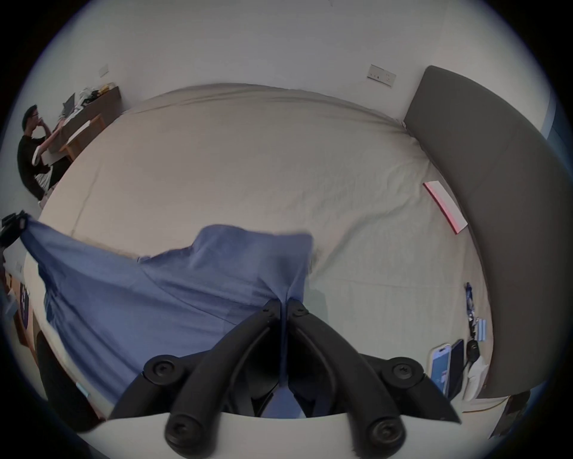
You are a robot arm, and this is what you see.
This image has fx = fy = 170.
**Would you say pixel (255, 206) sits under 20 cm away from the camera?**
no

**From the camera's viewpoint, is pixel (232, 154) closer in than pixel (399, 144)?**
yes

**Is pixel (252, 115) less than 100 cm from the camera?**
yes

